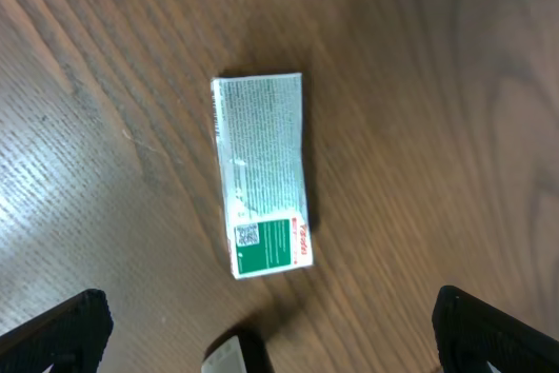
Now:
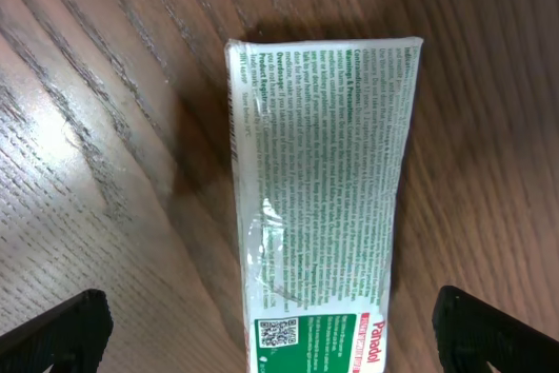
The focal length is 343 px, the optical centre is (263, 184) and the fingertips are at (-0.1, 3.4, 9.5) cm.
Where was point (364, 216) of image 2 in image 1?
[284, 158]
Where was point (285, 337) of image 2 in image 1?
[251, 238]
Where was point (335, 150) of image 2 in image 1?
[266, 124]
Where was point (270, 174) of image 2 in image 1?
[236, 138]
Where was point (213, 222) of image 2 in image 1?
[205, 181]
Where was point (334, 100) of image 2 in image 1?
[263, 101]
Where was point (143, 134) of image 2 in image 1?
[166, 130]
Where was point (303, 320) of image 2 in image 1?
[260, 225]
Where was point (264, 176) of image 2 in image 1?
[233, 140]
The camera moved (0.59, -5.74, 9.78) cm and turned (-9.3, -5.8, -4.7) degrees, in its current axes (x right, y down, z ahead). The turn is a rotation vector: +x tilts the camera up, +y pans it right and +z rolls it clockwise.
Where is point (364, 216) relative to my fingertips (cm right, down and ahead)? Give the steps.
Same point in image 1: (284, 158)
Lens distortion: small
Corrected for the turn = (284, 158) rotated by (9.3, 5.8, 4.7) degrees = (325, 104)
Disparity in y = 104 − 216 = -112 px
Pixels from centre = 104 − 184 = -80 px
Depth = (focal length × move down − pixels from centre × move ahead) / disparity = (343 × (-5.74) − (-80) × 9.78) / (-112) = (-1968.82 − (-782.4)) / (-112) = -1186.42 / (-112) = 10.6 cm
Right of the camera = (x − centre x) × depth / focal length = (364 − 263) × 10.6 / 343 = 3.1 cm
Down from the camera = (y − centre y) × depth / focal length = (216 − 184) × 10.6 / 343 = 1.0 cm
From the fingertips = (right, down, depth) − fingertips = (3.1, 1.0, 10.6) − (-0.1, 3.4, 9.5) = (3.2, -2.4, 1.1) cm
Would the fingertips close on that exact spot? no
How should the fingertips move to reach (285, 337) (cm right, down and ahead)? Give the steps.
Same point in image 1: (251, 238)
Lens distortion: small
Corrected for the turn = (251, 238) rotated by (9.3, 5.8, 4.7) degrees = (284, 182)
Disparity in y = 182 − 337 = -155 px
Pixels from centre = 182 − 184 = -2 px
Depth = (focal length × move down − pixels from centre × move ahead) / disparity = (343 × (-5.74) − (-2) × 9.78) / (-155) = (-1968.82 − (-19.56)) / (-155) = -1949.26 / (-155) = 12.6 cm
Right of the camera = (x − centre x) × depth / focal length = (285 − 263) × 12.6 / 343 = 0.8 cm
Down from the camera = (y − centre y) × depth / focal length = (337 − 184) × 12.6 / 343 = 5.6 cm
From the fingertips = (right, down, depth) − fingertips = (0.8, 5.6, 12.6) − (-0.1, 3.4, 9.5) = (0.9, 2.2, 3.1) cm
Would the fingertips close on that exact spot? no
